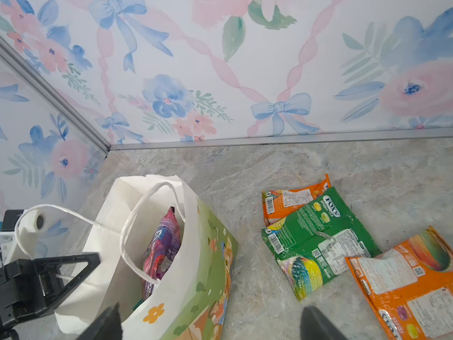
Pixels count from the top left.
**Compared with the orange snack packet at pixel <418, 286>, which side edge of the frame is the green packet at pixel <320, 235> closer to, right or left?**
left

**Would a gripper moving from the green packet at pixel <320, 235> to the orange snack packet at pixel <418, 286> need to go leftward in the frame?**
no

